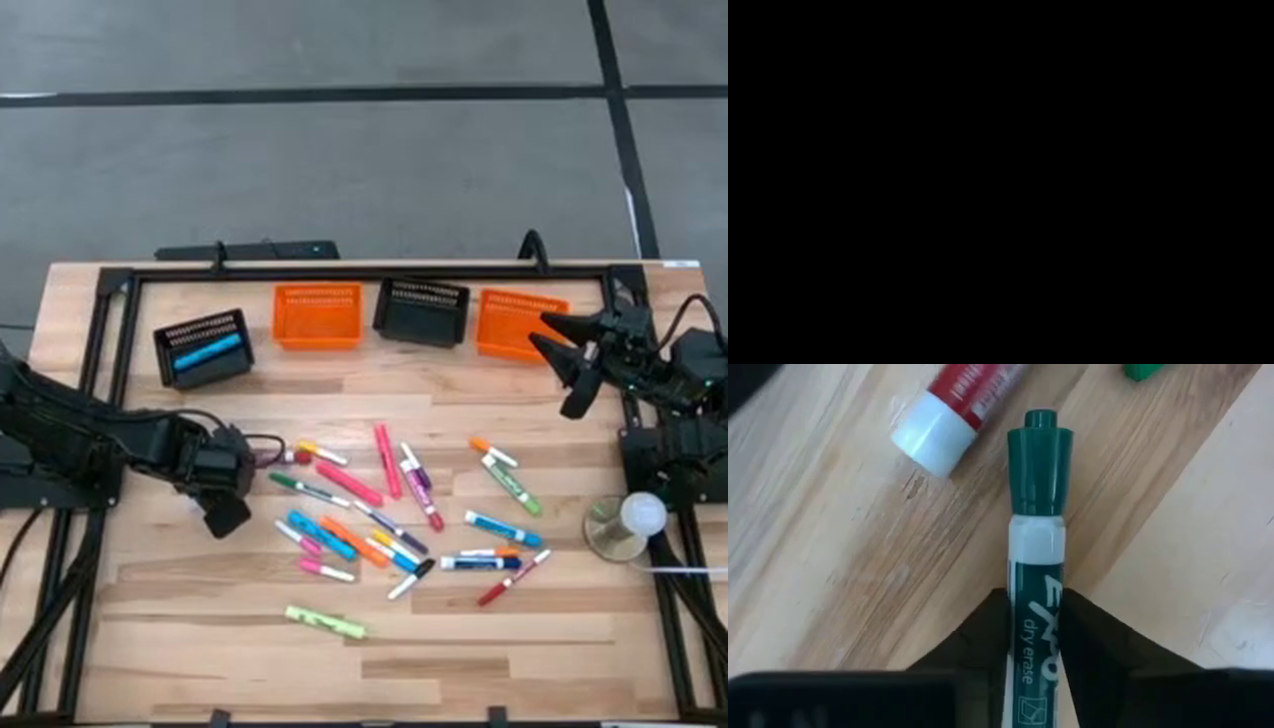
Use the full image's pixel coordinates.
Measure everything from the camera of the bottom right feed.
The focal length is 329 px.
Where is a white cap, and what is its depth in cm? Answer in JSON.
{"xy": [954, 414], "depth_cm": 8.4}
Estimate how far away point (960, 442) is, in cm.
8.8
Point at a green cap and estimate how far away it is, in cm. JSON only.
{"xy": [1038, 460], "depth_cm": 8.1}
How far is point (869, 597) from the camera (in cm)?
10.5
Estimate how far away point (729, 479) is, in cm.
9.6
